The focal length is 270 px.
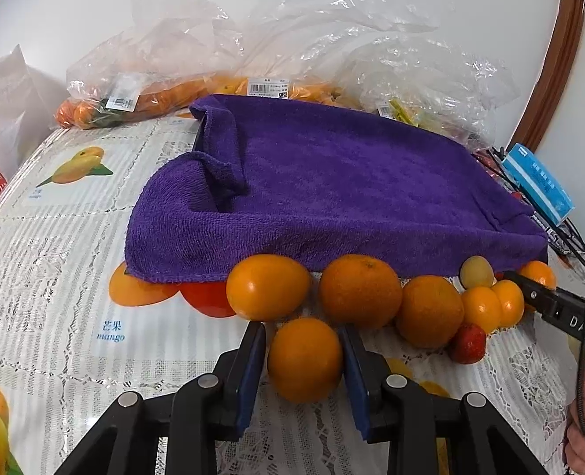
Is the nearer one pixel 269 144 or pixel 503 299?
pixel 503 299

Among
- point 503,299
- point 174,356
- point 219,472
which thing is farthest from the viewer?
point 503,299

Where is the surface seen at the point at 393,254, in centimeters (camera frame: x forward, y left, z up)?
(15.0, -5.9, -0.9)

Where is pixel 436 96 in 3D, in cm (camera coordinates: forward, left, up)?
(29.4, -19.1, 19.7)

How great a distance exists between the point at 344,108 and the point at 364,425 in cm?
31.1

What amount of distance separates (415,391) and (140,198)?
0.497 feet

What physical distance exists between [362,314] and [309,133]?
227 millimetres

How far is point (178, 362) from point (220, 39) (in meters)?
0.28

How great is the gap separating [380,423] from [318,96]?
366 mm

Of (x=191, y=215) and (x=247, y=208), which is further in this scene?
(x=247, y=208)

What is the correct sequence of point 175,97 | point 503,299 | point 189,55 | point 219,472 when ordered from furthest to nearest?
point 175,97 > point 189,55 > point 503,299 > point 219,472

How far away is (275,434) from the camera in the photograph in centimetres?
9.1

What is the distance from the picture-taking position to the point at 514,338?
146mm

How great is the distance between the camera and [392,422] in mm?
57

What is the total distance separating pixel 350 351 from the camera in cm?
9.0

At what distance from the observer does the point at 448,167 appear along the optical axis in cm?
31.5

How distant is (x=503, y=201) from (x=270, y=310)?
294mm

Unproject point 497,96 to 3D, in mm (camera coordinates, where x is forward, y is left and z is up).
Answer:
(232, -253, 187)

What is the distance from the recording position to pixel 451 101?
29.0 cm

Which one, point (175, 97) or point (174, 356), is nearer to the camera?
point (174, 356)

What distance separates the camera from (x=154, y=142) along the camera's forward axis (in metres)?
0.23

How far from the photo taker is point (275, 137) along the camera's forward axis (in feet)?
0.88

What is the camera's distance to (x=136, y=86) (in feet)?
0.78
